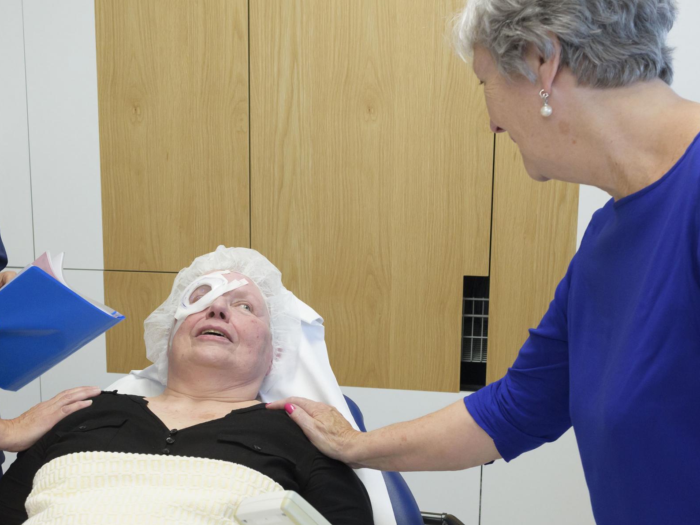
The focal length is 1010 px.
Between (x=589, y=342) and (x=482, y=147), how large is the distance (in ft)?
4.41

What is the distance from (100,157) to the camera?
8.71 feet

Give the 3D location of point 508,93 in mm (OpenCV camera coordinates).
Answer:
(175, -189, 1179)

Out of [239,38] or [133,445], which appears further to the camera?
[239,38]

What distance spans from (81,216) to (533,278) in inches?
46.8

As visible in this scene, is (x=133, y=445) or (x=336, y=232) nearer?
(x=133, y=445)

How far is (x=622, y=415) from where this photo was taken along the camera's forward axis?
1101 millimetres

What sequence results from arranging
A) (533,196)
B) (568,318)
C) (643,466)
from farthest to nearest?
(533,196) > (568,318) > (643,466)

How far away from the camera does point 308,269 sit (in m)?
2.61

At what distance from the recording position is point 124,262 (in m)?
2.68

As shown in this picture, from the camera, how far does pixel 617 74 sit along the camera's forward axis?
111 cm

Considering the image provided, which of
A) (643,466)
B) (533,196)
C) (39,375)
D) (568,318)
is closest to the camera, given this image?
(643,466)

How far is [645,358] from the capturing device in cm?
108

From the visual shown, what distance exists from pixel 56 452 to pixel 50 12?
1.41 meters

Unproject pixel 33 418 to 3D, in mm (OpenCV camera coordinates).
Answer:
(-548, 270, 1690)

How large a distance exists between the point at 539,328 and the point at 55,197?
1644mm

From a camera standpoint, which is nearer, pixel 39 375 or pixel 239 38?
pixel 39 375

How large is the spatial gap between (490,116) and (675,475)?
443 millimetres

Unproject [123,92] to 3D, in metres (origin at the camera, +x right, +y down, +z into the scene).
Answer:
(-0.59, -0.45, 2.63)

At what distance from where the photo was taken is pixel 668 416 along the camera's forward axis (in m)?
1.07

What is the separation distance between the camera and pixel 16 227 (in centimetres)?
272

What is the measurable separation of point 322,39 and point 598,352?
153 cm

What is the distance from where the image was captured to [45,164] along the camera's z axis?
2679 millimetres
